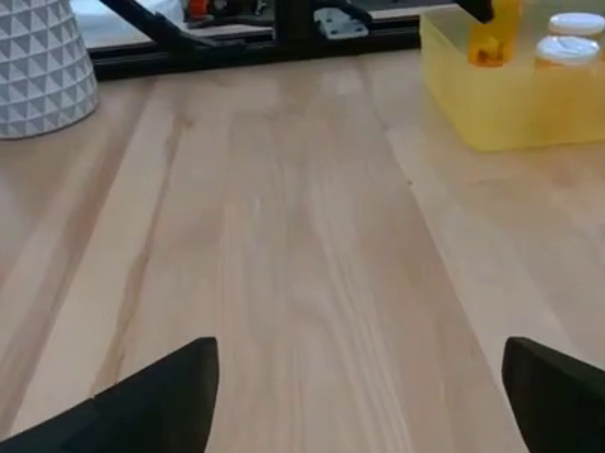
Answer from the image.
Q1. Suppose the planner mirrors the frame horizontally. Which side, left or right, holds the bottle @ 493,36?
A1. Left

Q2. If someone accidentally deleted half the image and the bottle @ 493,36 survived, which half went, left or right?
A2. Left

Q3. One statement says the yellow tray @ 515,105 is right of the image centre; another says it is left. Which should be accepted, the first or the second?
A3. The first

